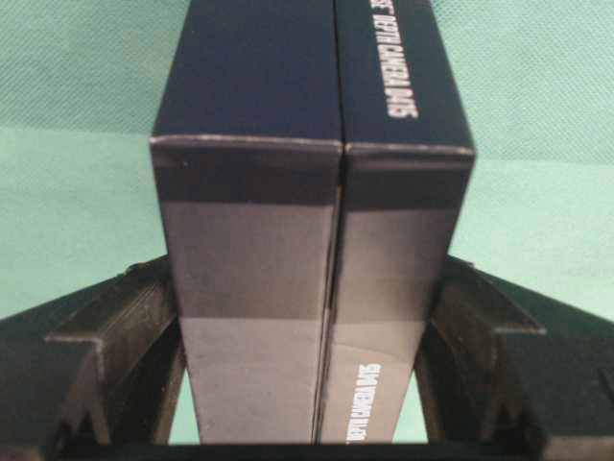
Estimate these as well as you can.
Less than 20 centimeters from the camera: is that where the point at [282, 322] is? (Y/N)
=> Y
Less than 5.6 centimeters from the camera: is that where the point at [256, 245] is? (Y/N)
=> N
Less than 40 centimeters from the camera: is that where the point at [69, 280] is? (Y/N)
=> Y
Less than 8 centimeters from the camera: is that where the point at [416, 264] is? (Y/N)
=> N
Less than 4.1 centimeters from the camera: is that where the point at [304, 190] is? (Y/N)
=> N
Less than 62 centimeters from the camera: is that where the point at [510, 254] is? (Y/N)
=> Y
